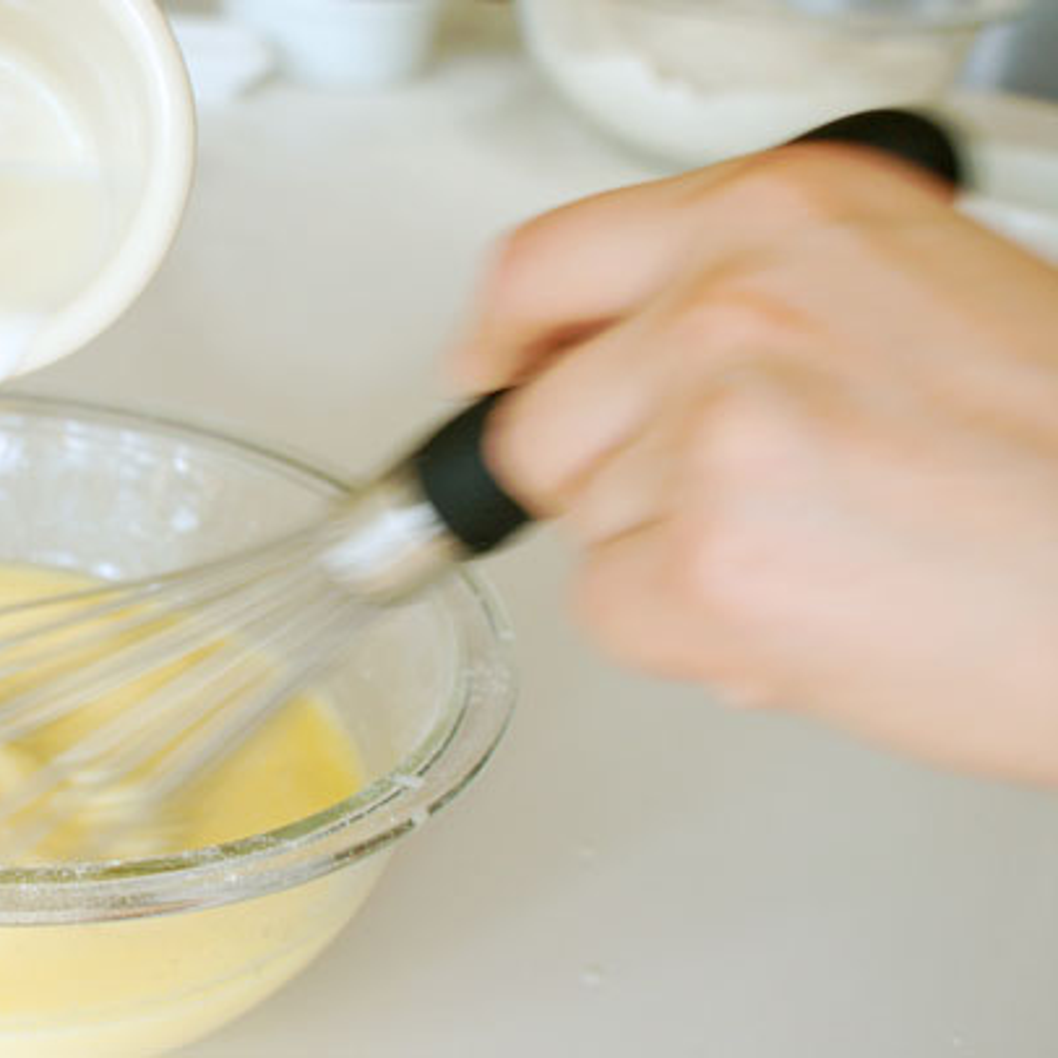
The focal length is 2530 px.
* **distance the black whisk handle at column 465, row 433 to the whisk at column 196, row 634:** 92 mm
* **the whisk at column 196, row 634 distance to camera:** 502 mm
